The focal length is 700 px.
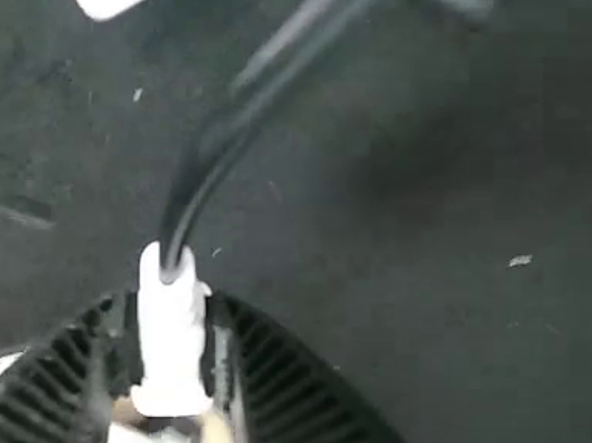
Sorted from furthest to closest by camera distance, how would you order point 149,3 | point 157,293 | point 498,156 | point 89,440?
point 498,156
point 149,3
point 157,293
point 89,440

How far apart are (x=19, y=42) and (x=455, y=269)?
12.6 cm

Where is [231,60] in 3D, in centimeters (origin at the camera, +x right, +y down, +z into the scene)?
(-1.5, -3.7, 16.1)

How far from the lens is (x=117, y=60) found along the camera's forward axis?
0.527ft

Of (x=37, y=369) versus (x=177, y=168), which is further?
(x=177, y=168)

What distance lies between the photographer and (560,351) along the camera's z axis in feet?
0.693

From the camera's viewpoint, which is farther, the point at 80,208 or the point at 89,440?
the point at 80,208

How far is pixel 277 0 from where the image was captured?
0.153 metres

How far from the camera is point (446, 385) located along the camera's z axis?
22.0 cm

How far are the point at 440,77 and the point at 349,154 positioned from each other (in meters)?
0.028

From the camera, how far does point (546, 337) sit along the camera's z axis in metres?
0.209

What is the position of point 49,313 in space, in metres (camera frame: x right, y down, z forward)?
(-0.074, 0.028, 0.205)

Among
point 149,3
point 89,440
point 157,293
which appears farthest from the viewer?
point 149,3

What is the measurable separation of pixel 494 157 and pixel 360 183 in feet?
0.105

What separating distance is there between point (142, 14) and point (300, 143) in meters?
0.049

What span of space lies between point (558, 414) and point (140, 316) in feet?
0.509

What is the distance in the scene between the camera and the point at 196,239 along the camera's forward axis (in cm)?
18.9

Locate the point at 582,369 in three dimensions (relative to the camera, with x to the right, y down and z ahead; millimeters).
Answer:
(82, 43, 215)

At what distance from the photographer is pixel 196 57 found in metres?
0.160

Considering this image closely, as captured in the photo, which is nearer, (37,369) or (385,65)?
(37,369)

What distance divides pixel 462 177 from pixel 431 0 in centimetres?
4.6

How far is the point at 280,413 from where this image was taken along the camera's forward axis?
0.321 feet

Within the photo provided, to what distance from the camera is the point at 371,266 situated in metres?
0.194
